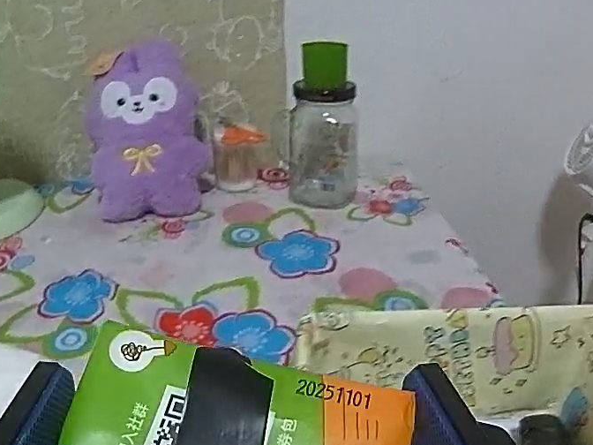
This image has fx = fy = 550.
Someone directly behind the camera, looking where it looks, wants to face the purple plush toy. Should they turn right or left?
left
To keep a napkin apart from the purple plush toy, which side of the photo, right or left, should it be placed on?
right
